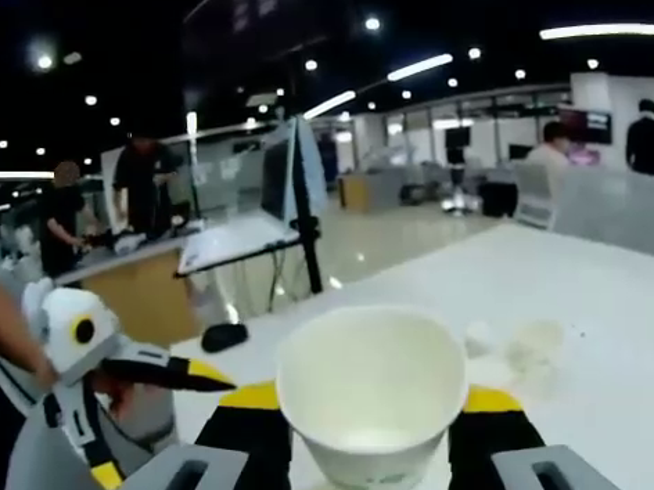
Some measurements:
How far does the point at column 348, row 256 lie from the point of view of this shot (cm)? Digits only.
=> 329.0
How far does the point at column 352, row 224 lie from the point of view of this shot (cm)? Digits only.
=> 463.5
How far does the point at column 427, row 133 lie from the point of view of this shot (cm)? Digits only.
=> 483.2
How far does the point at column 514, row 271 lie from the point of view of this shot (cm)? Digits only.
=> 61.7
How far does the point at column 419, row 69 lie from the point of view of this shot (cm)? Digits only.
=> 387.9
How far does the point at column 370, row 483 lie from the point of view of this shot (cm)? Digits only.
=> 7.7
